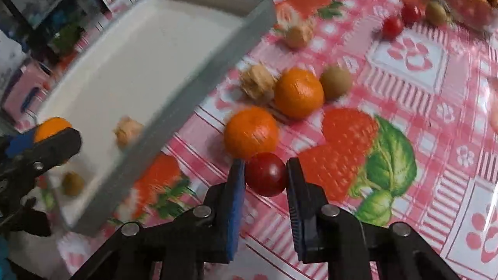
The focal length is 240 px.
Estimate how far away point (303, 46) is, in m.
0.217
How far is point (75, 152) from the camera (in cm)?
11.9
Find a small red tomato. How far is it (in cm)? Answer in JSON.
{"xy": [264, 173], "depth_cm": 10.9}
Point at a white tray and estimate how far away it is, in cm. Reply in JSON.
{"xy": [163, 55], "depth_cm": 25.3}
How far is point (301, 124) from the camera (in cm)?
17.9
